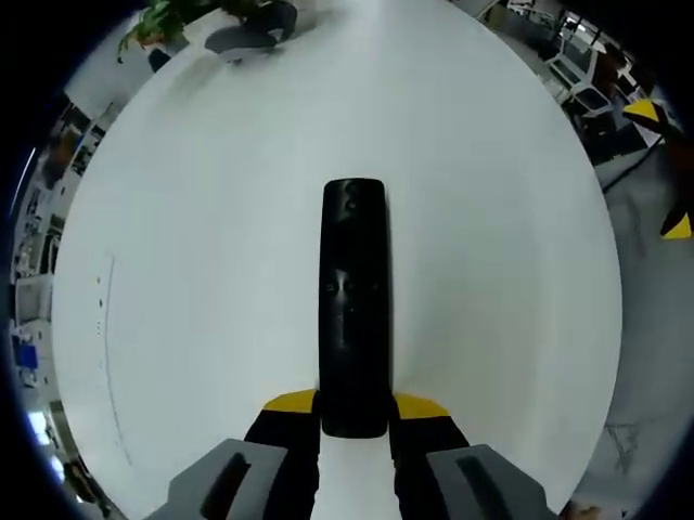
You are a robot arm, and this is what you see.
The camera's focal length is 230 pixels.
[request] What is the depth value of the black remote? Reply in plain English.
[reply] The camera is 4.6 inches from the black remote.
[request] What is the depth value of the wide white worktop? Reply in plain English.
[reply] The camera is 5.2 inches from the wide white worktop.
[request] Can you estimate how wide the black remote actually is? Reply in plain English.
[reply] The black remote: about 1.5 inches.
